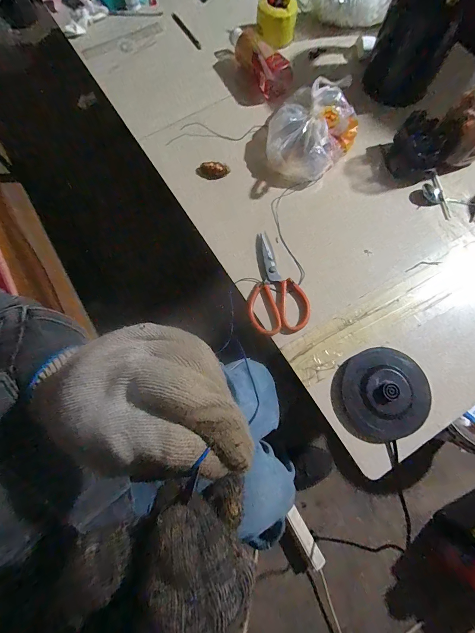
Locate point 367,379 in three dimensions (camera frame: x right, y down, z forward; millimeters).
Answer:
(211, 103, 497)

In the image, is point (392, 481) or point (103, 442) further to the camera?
point (392, 481)

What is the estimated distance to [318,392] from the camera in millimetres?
510

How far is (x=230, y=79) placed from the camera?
0.715 metres

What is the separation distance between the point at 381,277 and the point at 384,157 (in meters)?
0.269

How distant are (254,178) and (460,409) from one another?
0.560 metres

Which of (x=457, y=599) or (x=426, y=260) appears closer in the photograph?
(x=426, y=260)

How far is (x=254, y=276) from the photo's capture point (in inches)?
22.32

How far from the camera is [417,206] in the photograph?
597 mm

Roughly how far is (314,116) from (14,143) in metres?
1.031

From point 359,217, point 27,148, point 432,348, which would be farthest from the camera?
point 27,148

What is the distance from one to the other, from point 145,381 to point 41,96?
51.69 inches

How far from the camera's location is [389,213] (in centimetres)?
59.8

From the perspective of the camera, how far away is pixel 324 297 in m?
0.557

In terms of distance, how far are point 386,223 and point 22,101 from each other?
120.8 cm

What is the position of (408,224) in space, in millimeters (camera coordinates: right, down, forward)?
(330, -177, 591)

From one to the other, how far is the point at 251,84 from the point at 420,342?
0.641m

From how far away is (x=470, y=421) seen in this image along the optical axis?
690mm

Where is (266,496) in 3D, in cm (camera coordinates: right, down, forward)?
(4.0, 24.9, 42.2)

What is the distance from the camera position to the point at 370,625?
76.8cm

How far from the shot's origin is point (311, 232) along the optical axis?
0.593 m

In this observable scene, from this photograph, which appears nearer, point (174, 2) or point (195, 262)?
point (195, 262)

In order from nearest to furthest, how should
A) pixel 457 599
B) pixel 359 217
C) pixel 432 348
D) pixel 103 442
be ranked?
pixel 103 442
pixel 432 348
pixel 359 217
pixel 457 599
